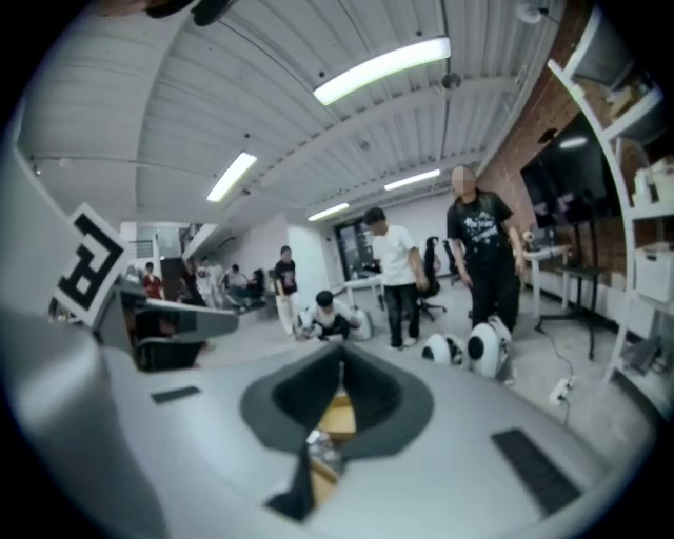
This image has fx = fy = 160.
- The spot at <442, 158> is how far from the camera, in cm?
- 273 cm
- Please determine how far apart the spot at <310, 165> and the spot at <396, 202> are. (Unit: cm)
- 283 cm
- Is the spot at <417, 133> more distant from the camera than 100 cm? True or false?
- True
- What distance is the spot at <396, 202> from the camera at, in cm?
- 435 cm
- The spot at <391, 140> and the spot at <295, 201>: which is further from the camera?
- The spot at <295, 201>
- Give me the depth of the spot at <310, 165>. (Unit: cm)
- 254 cm
